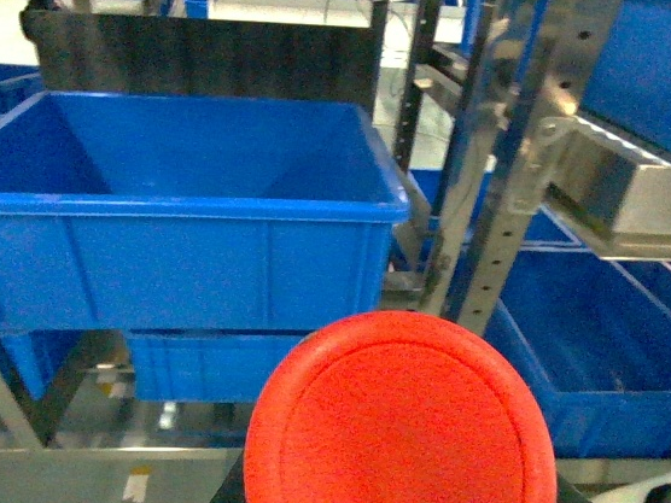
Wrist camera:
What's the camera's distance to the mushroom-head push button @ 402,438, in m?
roughly 0.07 metres

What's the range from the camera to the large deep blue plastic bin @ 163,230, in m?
roughly 0.44 metres

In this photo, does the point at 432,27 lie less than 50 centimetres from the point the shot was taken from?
no

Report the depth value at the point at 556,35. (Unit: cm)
roughly 49 centimetres

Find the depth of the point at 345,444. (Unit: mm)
roughly 65 millimetres

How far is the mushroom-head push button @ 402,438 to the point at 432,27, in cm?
roughly 113 centimetres

